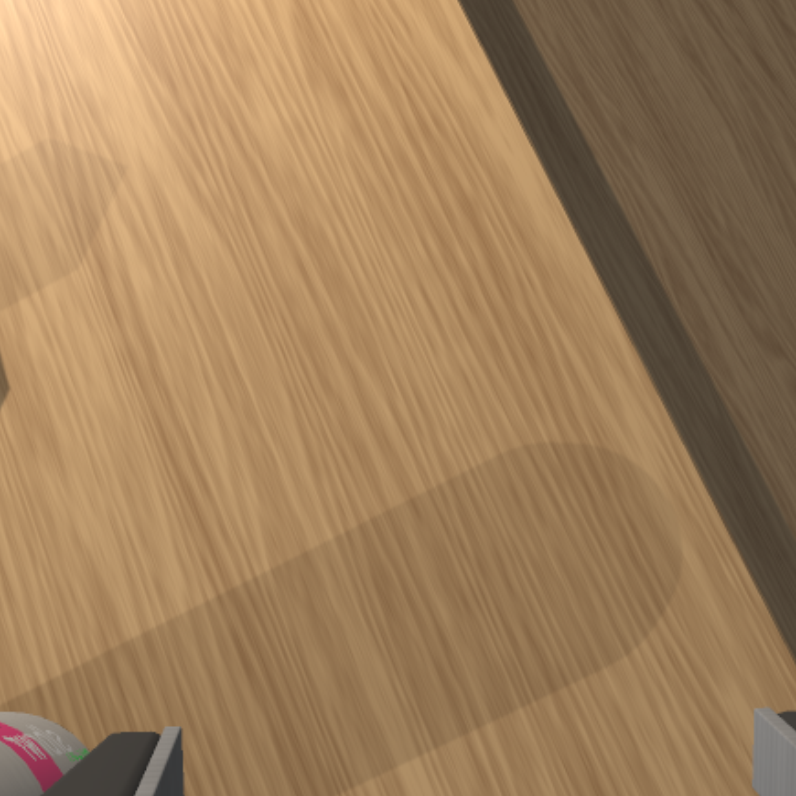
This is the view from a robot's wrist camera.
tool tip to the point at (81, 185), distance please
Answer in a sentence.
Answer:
Distance from the claw tips to the point at (81, 185) is estimated at 33.7 centimeters.
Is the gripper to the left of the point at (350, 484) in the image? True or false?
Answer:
false
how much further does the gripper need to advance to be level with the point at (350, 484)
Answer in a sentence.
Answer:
Counting only the direction the gripper points, the point at (350, 484) is ahead of the jaw tips by 25.9 centimeters.
